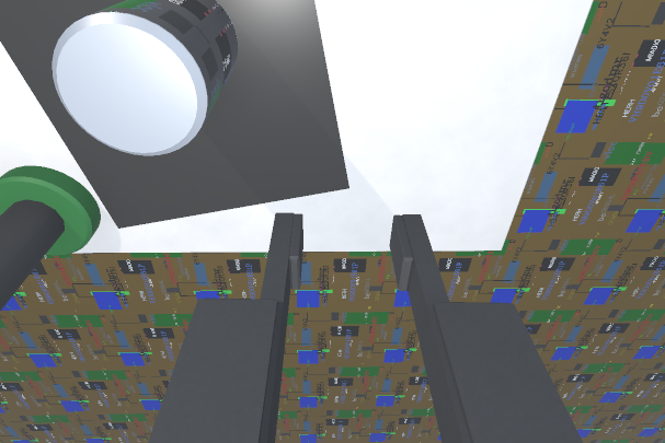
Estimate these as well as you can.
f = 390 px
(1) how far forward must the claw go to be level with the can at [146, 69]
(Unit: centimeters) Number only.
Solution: 10.7
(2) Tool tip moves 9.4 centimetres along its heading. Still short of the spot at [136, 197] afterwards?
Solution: Yep
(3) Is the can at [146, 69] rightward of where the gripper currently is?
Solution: Nope
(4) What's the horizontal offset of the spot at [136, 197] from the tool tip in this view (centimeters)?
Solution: left: 18.0
